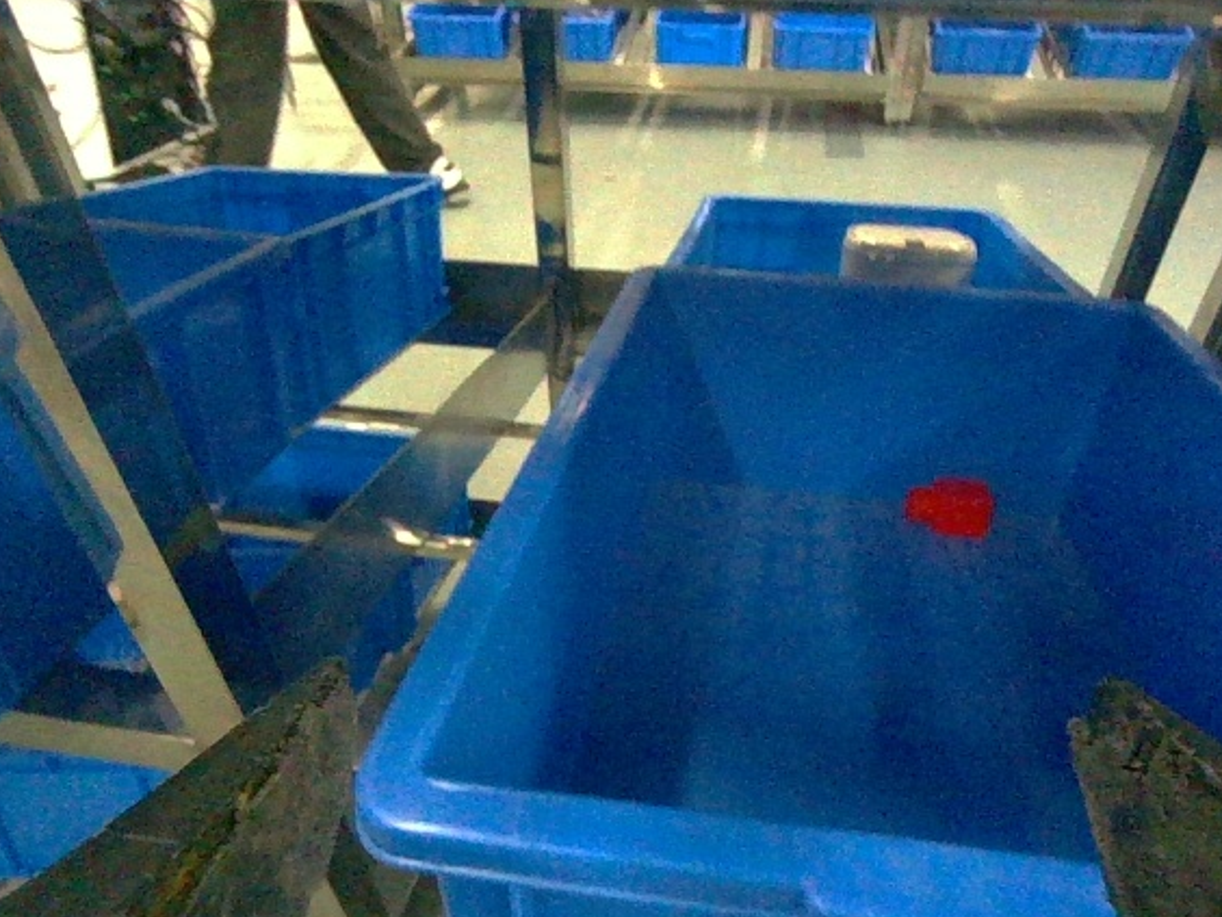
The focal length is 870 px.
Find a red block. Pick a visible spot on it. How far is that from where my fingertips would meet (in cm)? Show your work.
Where the fingertips would meet: pixel (717, 690), depth ≈ 10.1 cm
Red block: pixel (950, 506), depth ≈ 63.6 cm
Ahead = object depth - fingertip depth = 63.6 - 10.1 = 53.5 cm
Right of the fingertips ≈ 21.9 cm
Down from the fingertips ≈ -1.4 cm
Distance = √(ahead² + right² + down²) = √(53.5² + 21.9² + (-1.4)²) = 57.8 cm
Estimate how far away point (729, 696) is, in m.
0.504
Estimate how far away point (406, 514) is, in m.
0.662
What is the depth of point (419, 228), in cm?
99.2
